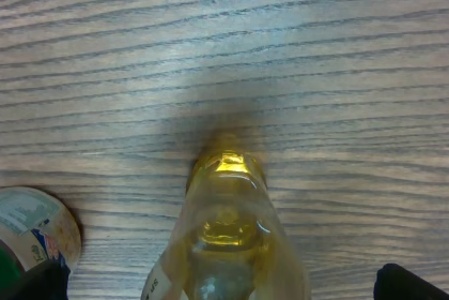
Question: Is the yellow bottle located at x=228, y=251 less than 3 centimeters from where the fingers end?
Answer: Yes.

